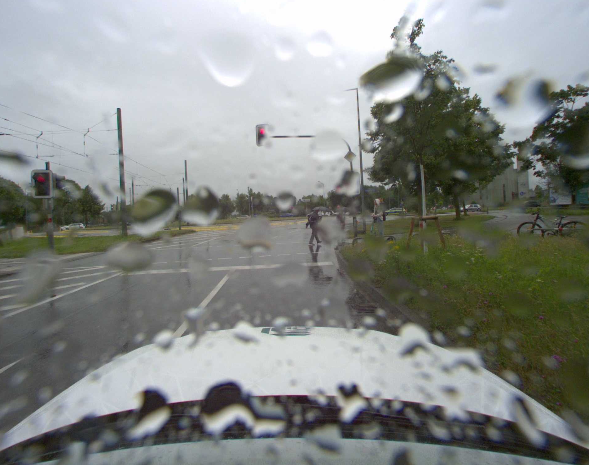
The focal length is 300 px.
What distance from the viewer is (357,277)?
6725 mm

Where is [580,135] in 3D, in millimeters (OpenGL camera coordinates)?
(35835, 12096, -38724)

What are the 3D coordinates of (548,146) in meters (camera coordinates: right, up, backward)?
(34.78, 11.77, -42.18)

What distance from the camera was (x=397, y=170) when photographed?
20769 mm

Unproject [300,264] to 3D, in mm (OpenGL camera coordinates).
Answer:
(136, -903, -8921)

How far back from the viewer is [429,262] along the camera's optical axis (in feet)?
18.0

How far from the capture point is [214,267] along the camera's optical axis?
8441 millimetres

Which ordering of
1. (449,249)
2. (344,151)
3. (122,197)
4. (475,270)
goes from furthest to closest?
(122,197) > (344,151) > (449,249) > (475,270)

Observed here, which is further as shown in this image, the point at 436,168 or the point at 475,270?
the point at 436,168

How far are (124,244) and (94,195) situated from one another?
7701cm

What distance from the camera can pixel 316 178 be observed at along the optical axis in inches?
1977

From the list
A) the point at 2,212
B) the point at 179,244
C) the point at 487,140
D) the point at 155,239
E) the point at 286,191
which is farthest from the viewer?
the point at 2,212

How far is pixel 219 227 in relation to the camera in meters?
31.4

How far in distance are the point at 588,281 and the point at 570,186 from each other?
50.9 m

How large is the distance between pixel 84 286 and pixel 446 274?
7.12 metres

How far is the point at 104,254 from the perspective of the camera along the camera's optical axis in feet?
40.8

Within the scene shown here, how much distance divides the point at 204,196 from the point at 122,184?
61.6 feet

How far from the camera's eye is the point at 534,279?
13.5ft

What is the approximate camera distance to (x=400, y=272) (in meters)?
5.12

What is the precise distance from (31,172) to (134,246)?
5.60m

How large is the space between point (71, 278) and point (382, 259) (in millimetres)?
7482

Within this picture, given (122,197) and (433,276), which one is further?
(122,197)
